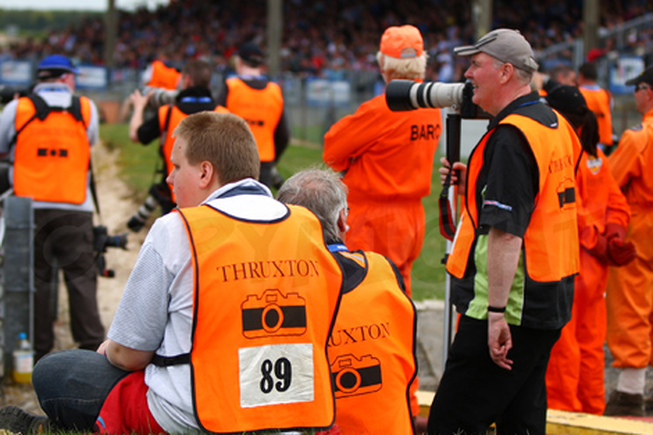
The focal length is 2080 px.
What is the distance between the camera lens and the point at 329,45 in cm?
7462

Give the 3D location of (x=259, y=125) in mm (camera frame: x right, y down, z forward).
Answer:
(-549, -747, 16950)

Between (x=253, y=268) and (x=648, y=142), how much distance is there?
6.43m

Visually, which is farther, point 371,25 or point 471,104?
point 371,25

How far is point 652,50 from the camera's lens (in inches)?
1783

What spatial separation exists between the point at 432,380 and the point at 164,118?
2953 millimetres

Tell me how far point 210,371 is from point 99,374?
809 millimetres

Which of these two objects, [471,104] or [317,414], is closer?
[317,414]

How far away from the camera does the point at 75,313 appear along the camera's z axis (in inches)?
636

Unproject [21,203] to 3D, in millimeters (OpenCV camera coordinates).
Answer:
(-2181, -99, 14867)

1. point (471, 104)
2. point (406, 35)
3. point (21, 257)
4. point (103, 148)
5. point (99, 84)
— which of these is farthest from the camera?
point (99, 84)

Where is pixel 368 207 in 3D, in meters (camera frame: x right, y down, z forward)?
(0.25, -0.06, 12.15)

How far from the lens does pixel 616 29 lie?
49934mm

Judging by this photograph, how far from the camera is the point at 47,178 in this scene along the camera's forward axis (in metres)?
15.8

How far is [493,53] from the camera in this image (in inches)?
327

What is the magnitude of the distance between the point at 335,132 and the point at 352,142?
0.36 feet

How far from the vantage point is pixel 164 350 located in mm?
7166

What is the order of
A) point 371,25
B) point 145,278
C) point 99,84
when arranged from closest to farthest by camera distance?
point 145,278, point 99,84, point 371,25

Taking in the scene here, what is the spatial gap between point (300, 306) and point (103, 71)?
54.0 meters

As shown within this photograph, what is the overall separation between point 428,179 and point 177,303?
5.47m

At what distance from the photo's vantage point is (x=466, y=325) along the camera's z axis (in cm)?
839

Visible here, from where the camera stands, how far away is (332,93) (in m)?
46.7

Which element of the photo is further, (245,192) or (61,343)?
(61,343)
